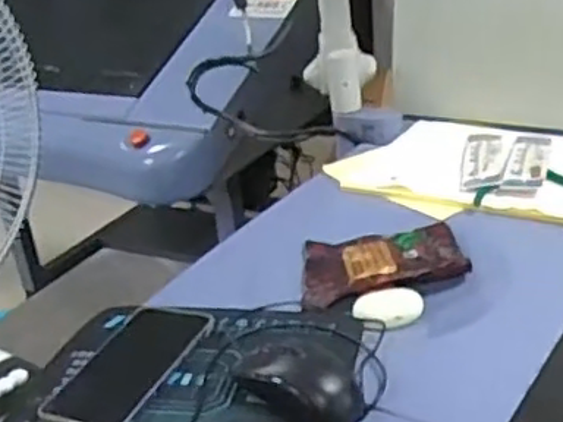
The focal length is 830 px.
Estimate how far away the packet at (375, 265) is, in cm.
81.9
